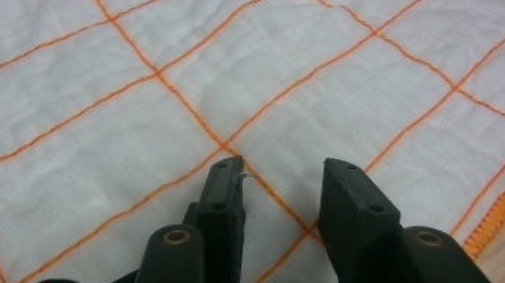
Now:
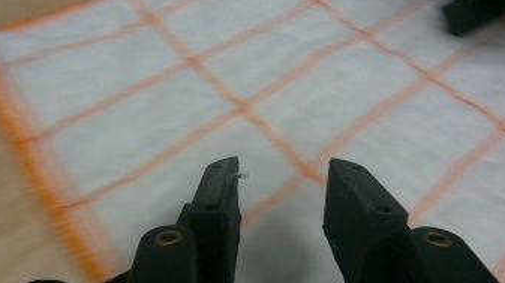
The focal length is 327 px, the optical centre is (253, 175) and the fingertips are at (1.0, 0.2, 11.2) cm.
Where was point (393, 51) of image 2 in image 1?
[333, 5]
